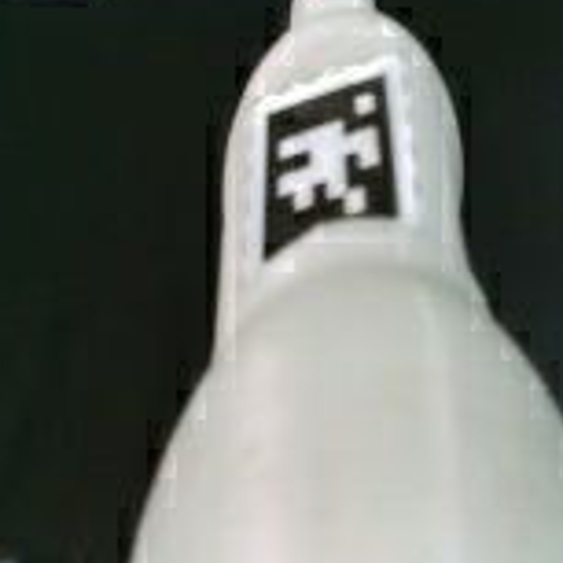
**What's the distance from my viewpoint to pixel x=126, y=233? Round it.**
14 centimeters

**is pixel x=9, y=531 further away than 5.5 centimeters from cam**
yes

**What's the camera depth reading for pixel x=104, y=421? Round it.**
12 centimeters

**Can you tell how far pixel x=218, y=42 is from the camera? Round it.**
16 centimeters

